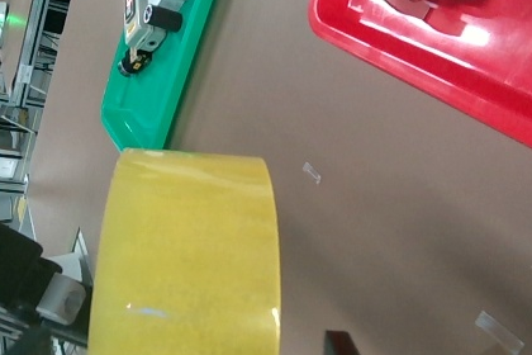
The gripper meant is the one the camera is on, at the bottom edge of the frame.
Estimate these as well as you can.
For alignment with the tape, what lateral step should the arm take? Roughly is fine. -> About 2 mm left, I think.
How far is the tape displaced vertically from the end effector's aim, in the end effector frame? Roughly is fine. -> Approximately 17 mm up.
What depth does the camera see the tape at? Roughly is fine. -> I'd say 155 mm.
